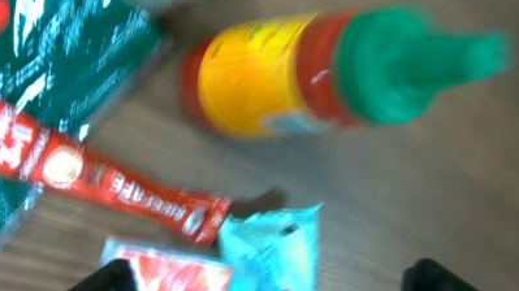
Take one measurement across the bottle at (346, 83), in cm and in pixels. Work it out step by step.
Physical size ≈ 4.3 cm
Opposite edges: (340, 13), (351, 127)
Size in the image = sqrt((351 - 340)^2 + (127 - 13)^2) = 115 px
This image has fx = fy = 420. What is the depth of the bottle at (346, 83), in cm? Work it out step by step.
Distance = focal length * physical size / size in the image = 420 * 4.3 / 115 = 15.7 cm
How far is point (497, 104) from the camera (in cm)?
44.9
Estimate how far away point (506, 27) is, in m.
0.46
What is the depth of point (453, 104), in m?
0.41
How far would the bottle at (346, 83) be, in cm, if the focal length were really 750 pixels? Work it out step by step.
Distance = focal length * physical size / size in the image = 750 * 4.3 / 115 = 28.0 cm
